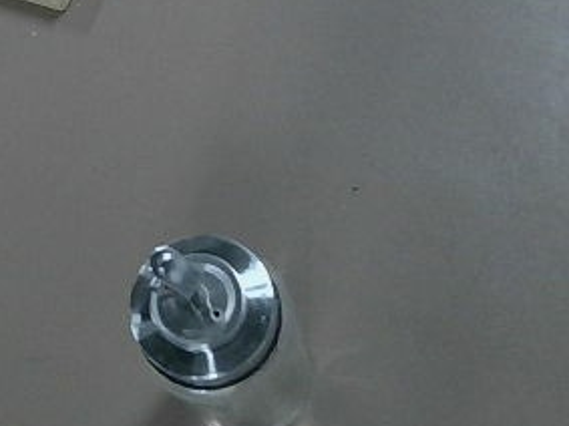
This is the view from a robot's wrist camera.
Quick check: width of the metal pourer cap near (206,296)? Answer in a sentence.
It's about 5.0 cm across.

